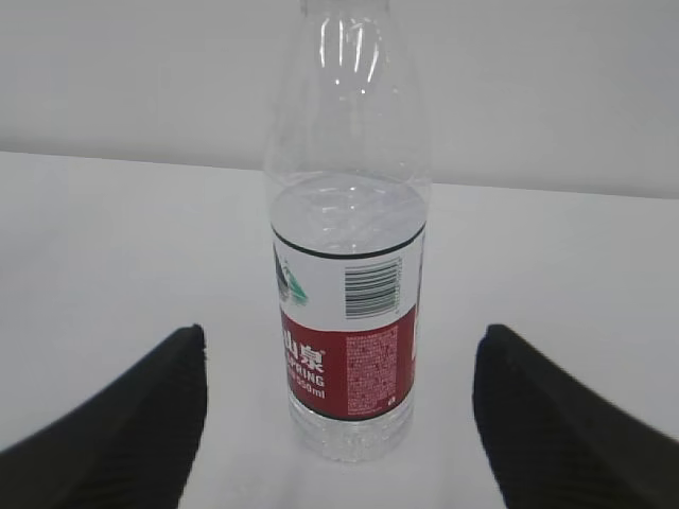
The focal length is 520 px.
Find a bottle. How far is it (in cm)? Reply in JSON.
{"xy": [352, 397], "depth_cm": 22.4}
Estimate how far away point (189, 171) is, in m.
0.528
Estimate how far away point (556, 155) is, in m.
0.480
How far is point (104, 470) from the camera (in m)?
0.070
